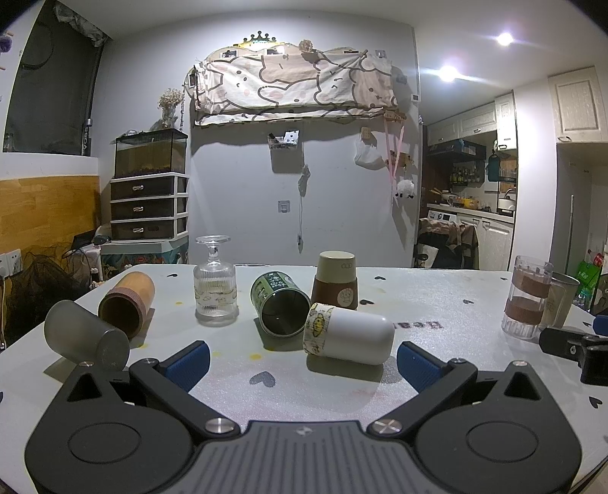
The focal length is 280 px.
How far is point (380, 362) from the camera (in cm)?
30.9
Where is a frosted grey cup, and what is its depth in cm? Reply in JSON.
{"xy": [85, 334], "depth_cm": 24.0}
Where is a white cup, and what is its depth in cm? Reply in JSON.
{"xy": [349, 334], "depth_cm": 30.7}
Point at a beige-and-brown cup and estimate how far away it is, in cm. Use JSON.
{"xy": [336, 279], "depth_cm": 41.3}
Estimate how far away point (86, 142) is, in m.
1.054
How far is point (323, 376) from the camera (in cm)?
30.4
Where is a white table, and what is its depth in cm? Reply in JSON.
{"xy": [288, 388], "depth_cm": 28.2}
